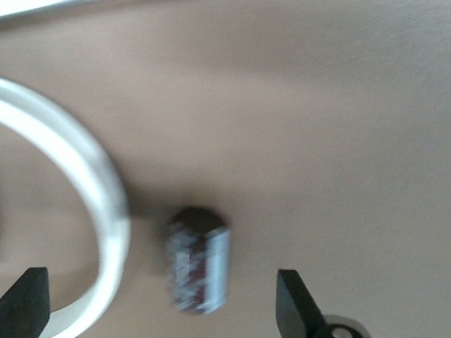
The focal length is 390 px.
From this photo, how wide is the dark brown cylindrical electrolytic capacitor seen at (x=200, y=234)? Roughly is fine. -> 3 cm
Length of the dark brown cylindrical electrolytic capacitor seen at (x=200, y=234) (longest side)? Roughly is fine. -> 5 cm
